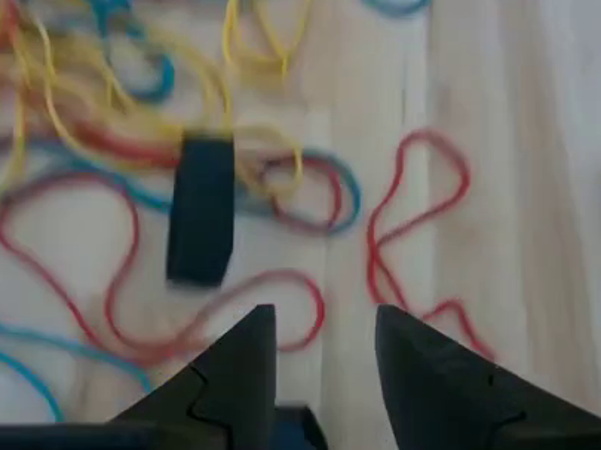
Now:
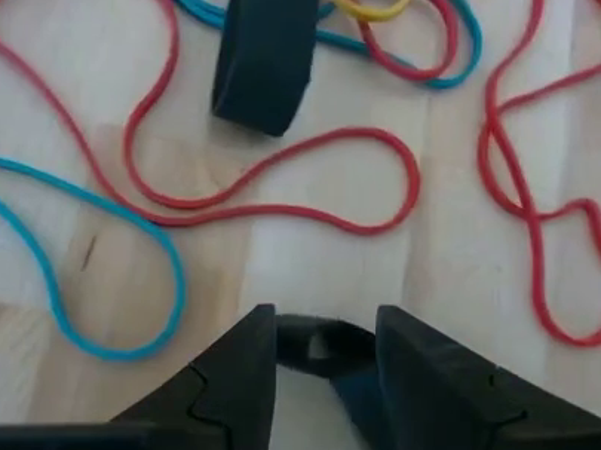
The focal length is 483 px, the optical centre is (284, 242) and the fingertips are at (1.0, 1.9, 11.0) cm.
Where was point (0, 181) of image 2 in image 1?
[17, 348]
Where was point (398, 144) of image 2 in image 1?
[307, 278]
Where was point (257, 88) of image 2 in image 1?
[198, 250]
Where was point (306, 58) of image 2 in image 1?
[230, 224]
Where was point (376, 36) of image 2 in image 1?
[281, 202]
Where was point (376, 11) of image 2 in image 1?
[279, 187]
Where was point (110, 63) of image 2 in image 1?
[91, 248]
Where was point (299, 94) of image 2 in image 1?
[229, 251]
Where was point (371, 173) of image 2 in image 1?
[289, 302]
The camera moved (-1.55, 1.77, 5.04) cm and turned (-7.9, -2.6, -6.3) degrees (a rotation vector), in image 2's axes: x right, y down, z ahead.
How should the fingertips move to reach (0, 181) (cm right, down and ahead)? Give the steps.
Match in image 1: (17, 348)
Lens distortion: small
With the camera's turn undone = (17, 348) rotated by (7.9, 2.6, 6.3) degrees = (43, 251)
Parallax in y = 251 - 181 = 70 px
Pixels from centre = 251 - 242 = 9 px
Depth = (focal length × move down - pixels from centre × move ahead) / parallax = (483 × 1.77 - 9 × 5.04) / 70 = (854.91 - 45.36) / 70 = 809.55 / 70 = 11.6 cm
Right of the camera = (x - centre x) × depth / focal length = (0 - 284) × 11.6 / 483 = -6.8 cm
Down from the camera = (y - centre y) × depth / focal length = (181 - 242) × 11.6 / 483 = -1.5 cm
From the fingertips = (right, down, depth) - fingertips = (-6.8, -1.5, 11.6) - (1.0, 1.9, 11.0) = (-7.8, -3.4, 0.6) cm
Between the fingers? no
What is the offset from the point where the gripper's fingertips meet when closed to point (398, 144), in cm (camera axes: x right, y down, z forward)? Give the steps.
Match in image 1: (307, 278)
Lens distortion: small
With the camera's turn undone = (307, 278) rotated by (7.9, 2.6, 6.3) degrees = (329, 215)
Parallax in y = 215 - 144 = 71 px
Pixels from centre = 215 - 242 = -27 px
Depth = (focal length × move down - pixels from centre × move ahead) / parallax = (483 × 1.77 - (-27) × 5.04) / 71 = (854.91 - (-136.08)) / 71 = 990.99 / 71 = 14.0 cm
Right of the camera = (x - centre x) × depth / focal length = (398 - 284) × 14.0 / 483 = 3.3 cm
Down from the camera = (y - centre y) × depth / focal length = (144 - 242) × 14.0 / 483 = -2.8 cm
From the fingertips = (right, down, depth) - fingertips = (3.3, -2.8, 14.0) - (1.0, 1.9, 11.0) = (2.3, -4.7, 3.0) cm
Between the fingers? no
